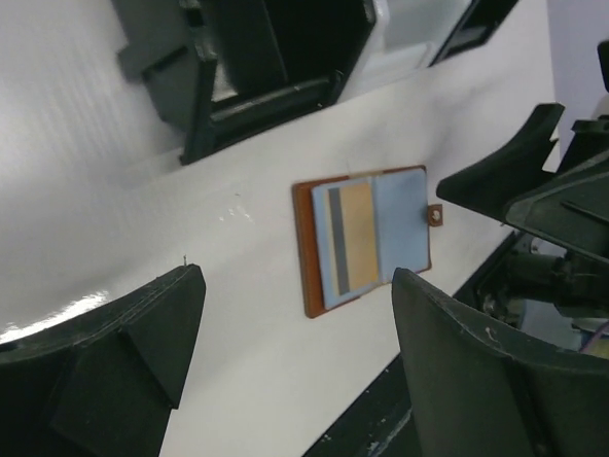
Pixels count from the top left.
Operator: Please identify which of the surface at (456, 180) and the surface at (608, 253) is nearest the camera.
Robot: The surface at (608, 253).
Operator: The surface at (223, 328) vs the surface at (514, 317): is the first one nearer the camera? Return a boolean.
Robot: True
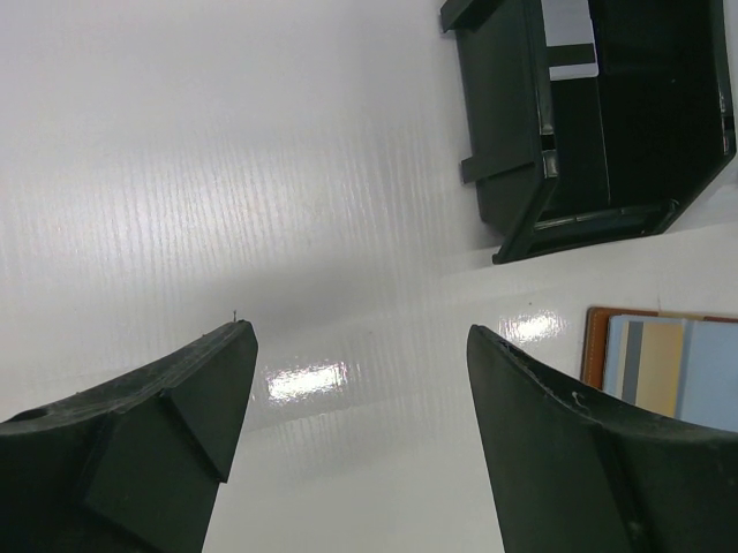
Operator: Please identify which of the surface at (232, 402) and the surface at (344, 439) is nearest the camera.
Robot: The surface at (232, 402).
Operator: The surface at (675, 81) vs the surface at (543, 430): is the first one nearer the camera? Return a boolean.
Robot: False
